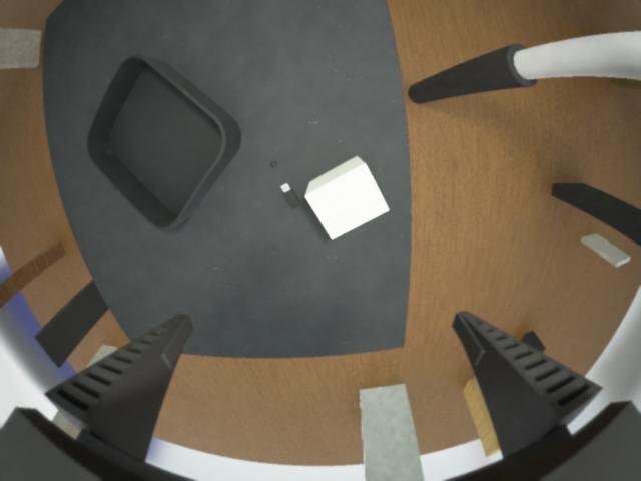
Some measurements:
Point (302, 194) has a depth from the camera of 424 millimetres.
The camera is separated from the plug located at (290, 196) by 417 millimetres.
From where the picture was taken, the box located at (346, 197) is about 329 millimetres away.
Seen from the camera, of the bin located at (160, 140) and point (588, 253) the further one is point (588, 253).
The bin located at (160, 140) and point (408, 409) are 1997 millimetres apart.
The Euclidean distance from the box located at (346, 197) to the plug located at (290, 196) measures 123 millimetres.
